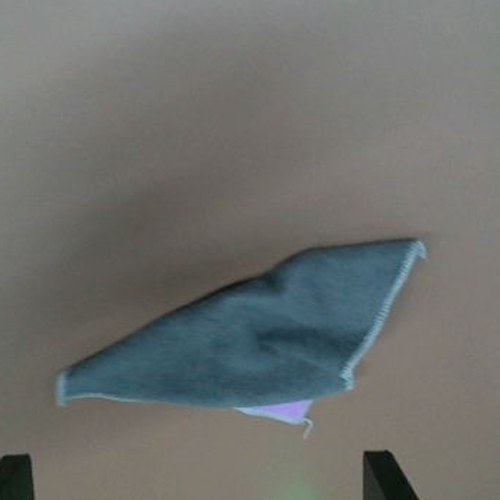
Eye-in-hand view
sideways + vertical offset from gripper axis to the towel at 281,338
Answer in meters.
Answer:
Right by 0.048 meters and down by 0.038 meters
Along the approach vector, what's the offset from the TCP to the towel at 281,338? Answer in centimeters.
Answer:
Around 27.5 centimeters
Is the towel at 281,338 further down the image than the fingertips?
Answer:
No
